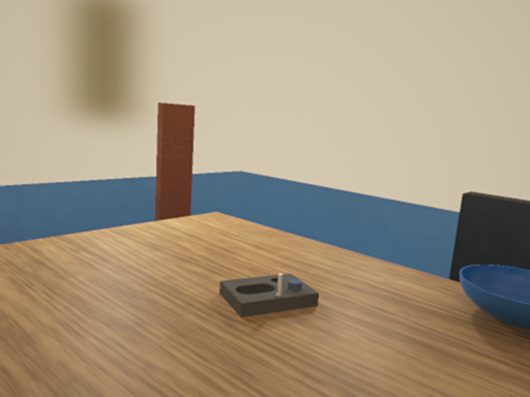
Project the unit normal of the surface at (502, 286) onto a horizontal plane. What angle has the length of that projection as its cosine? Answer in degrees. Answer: 47 deg
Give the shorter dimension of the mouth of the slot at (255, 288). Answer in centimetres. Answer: 3 cm
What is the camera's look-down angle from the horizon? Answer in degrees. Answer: 11 deg
